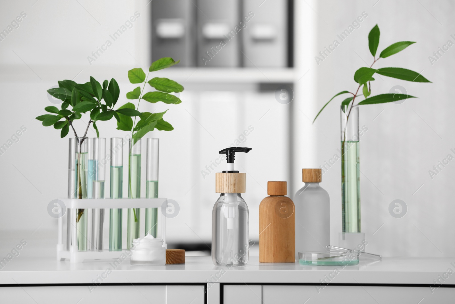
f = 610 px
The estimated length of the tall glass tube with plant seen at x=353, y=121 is eleven inches.
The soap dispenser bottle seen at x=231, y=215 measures two inches across.
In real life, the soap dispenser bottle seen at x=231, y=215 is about six inches long.
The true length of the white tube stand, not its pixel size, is six inches.
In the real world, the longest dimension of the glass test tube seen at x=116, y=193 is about six inches.
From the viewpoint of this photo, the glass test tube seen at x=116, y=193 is thirty-two inches away.
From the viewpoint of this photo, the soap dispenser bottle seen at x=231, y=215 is thirty-one inches away.
